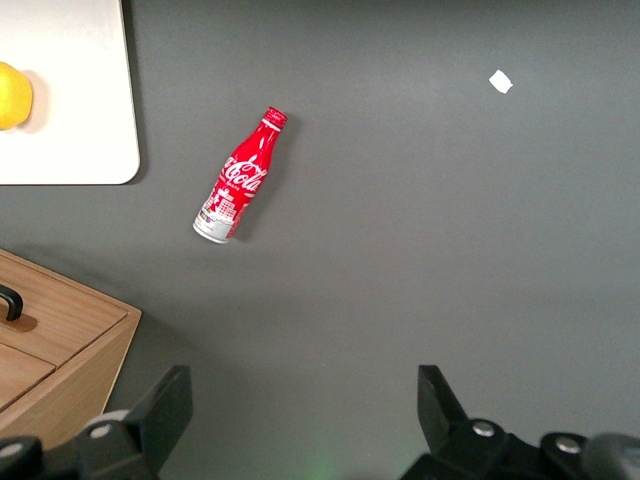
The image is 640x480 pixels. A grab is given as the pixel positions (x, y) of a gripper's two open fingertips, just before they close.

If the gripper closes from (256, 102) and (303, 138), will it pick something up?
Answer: No

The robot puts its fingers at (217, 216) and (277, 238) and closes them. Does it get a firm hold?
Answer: No

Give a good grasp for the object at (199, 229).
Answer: [[221, 160], [268, 189]]

